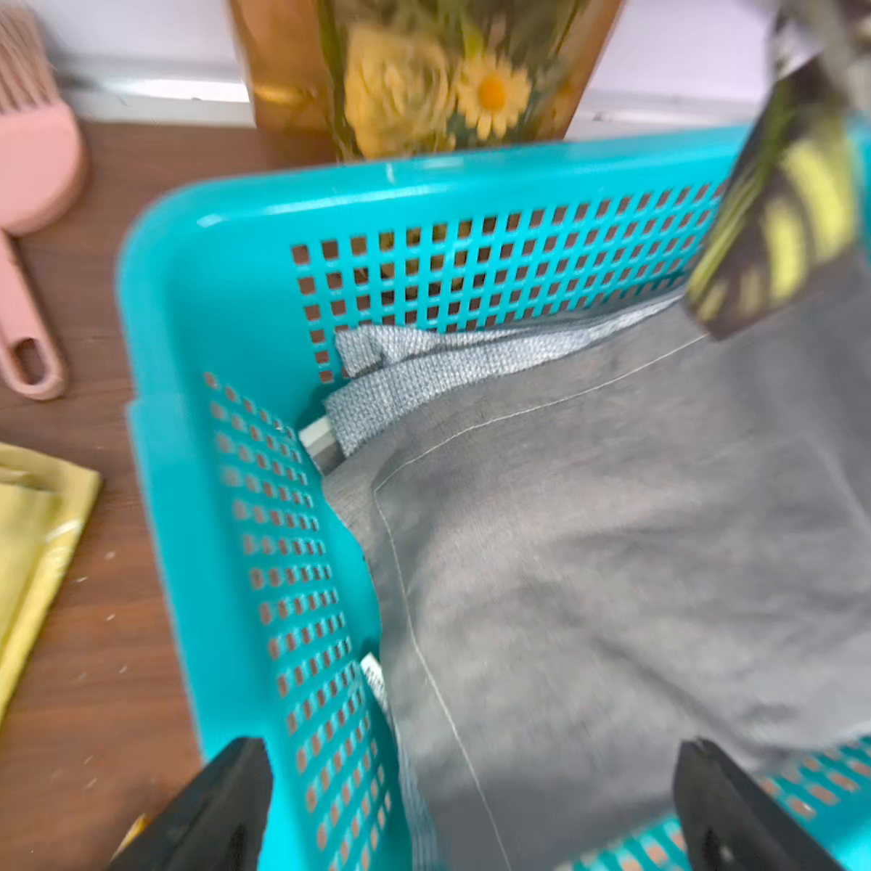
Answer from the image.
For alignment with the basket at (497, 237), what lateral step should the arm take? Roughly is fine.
Laterally, the basket lies away from the gripper tips by 1cm to the right.
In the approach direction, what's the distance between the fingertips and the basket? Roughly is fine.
The along-axis distance from the fingertips to the basket works out to 15cm.
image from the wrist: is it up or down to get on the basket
In the wrist camera frame, the gripper points at the basket by going up.
